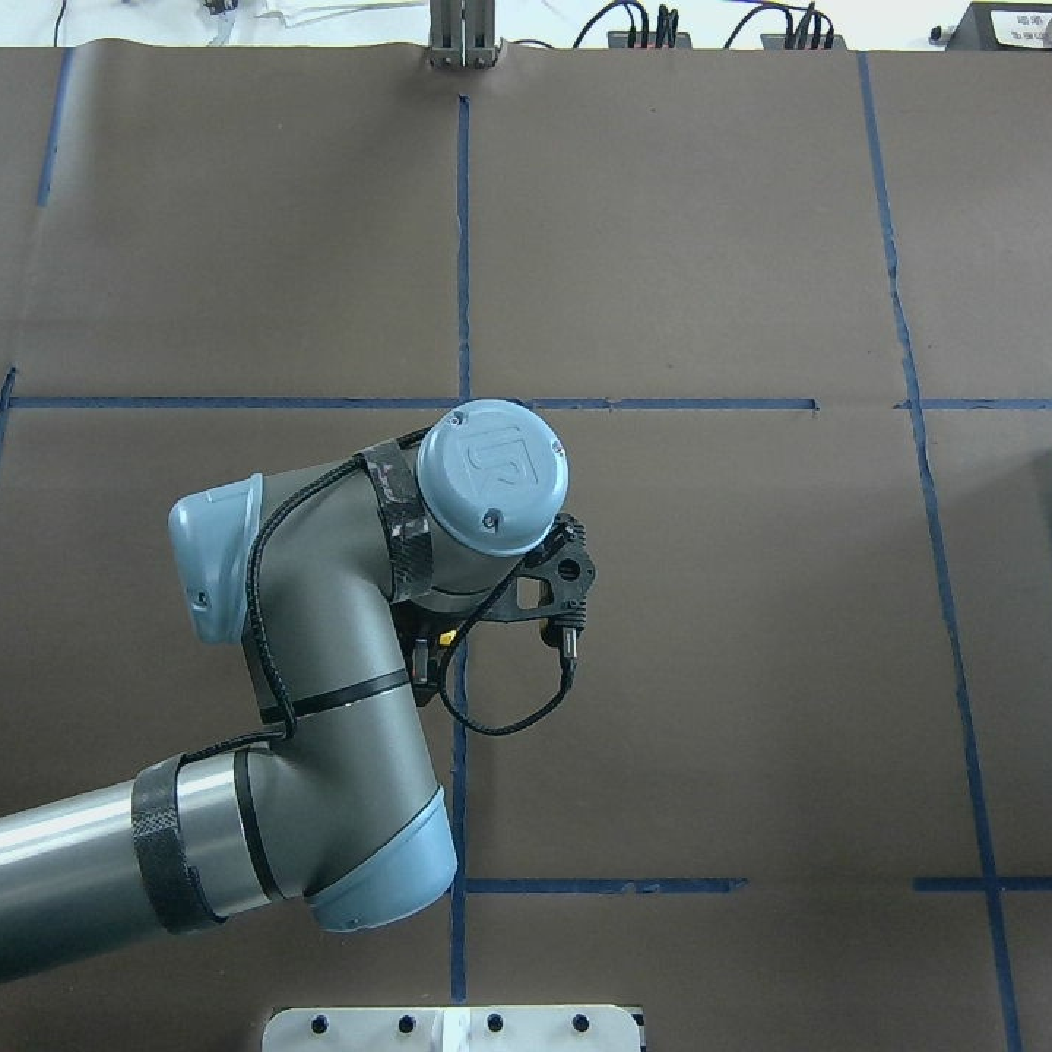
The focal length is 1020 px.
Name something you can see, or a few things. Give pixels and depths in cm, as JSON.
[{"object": "aluminium frame post", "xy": [446, 25], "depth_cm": 98.6}]
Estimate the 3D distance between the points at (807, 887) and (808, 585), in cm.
23.7
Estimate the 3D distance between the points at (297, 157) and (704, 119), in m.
0.405
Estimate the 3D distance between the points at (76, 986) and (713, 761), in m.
0.495
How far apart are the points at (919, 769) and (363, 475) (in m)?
0.533
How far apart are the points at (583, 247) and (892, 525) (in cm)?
37.5
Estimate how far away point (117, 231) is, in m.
0.959
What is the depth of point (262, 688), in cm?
49.2
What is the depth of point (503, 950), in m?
0.741
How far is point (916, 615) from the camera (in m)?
0.830
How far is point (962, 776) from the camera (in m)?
0.790
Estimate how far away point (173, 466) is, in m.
0.877
